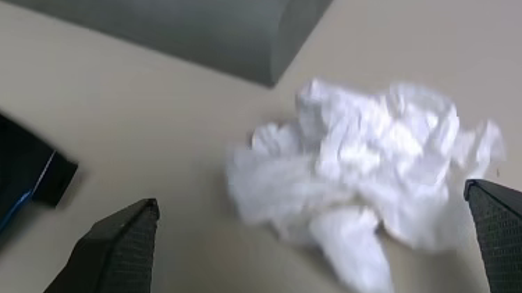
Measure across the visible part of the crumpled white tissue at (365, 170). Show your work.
Actual size ≈ 5.4 cm
Opposite edges: (291, 122), (461, 232)
Size in the image = sqrt((461 - 291)^2 + (232 - 122)^2) = 202 px
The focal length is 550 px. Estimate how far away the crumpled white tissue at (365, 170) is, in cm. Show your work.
Distance from the camera = focal length * actual size / size in the image = 550 * 5.4 / 202 = 14.7 cm
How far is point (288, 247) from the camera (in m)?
0.14
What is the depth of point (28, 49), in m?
0.19
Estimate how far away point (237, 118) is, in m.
0.17
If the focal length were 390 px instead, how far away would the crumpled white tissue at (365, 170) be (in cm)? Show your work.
Distance from the camera = focal length * actual size / size in the image = 390 * 5.4 / 202 = 10.4 cm
